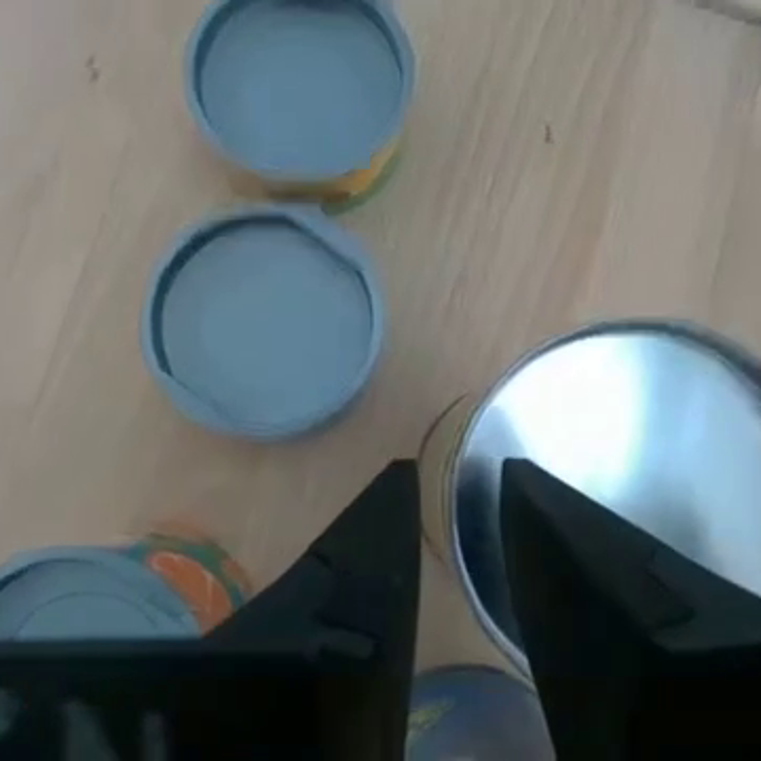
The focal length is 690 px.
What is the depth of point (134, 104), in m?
0.268
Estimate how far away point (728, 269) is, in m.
0.270
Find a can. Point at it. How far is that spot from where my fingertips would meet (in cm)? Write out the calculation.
Where the fingertips would meet: pixel (476, 494), depth ≈ 10.9 cm
Can: pixel (299, 115), depth ≈ 19.5 cm
Forward = object depth − fingertip depth = 19.5 − 10.9 = 8.6 cm
Right of the fingertips ≈ -4.2 cm
Down from the fingertips ≈ -9.4 cm
Total distance = √(forward² + right² + down²) = √(8.6² + (-4.2)² + (-9.4)²) = 13.4 cm
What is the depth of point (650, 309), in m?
0.220
